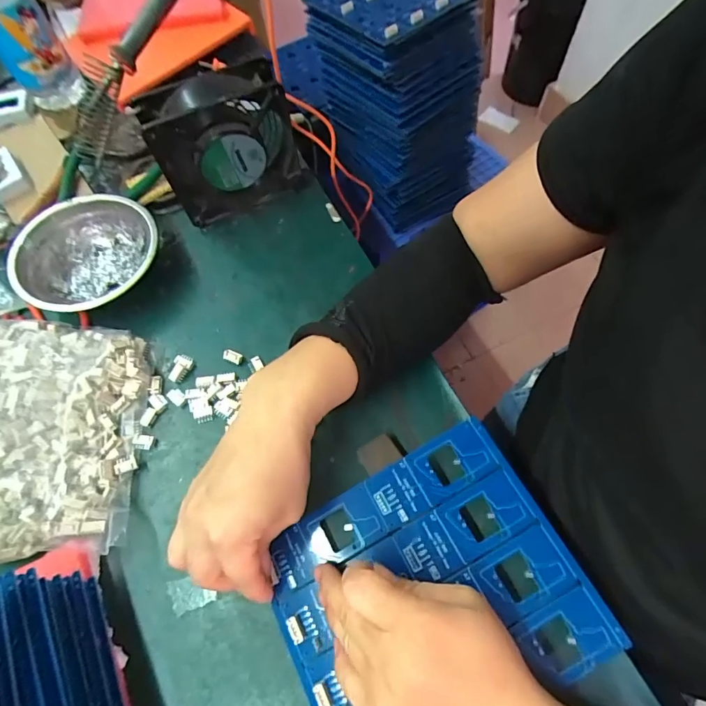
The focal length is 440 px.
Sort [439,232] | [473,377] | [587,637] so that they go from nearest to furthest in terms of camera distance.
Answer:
[587,637] → [439,232] → [473,377]

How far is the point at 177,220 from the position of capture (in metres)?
0.45

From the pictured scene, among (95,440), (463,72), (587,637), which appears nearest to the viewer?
(587,637)

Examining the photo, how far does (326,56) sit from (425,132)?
19.0cm

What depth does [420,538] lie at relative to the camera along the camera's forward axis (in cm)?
29.7

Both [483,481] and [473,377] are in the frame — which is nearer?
[483,481]

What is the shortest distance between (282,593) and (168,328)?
0.24 meters

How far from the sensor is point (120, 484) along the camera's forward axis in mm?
333

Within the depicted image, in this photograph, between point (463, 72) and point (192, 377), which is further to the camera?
point (463, 72)

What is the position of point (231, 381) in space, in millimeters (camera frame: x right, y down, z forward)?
(-102, 24, 367)

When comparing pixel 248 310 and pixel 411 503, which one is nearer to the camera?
pixel 411 503

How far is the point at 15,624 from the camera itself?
9.38 inches

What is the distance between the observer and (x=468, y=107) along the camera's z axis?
0.68 meters

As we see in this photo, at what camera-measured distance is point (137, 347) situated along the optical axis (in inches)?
14.91

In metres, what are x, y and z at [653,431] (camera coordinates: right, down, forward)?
(0.144, 0.038, 0.210)

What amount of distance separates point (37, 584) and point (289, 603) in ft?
0.50

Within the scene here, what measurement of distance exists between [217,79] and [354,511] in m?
0.37

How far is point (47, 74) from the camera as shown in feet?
1.64

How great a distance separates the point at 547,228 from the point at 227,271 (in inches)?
11.17

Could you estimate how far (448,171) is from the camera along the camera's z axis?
768 mm

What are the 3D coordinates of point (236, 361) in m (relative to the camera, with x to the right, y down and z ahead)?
(-0.101, 0.007, 0.378)

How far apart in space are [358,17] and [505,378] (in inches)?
37.83

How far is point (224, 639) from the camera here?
11.58 inches
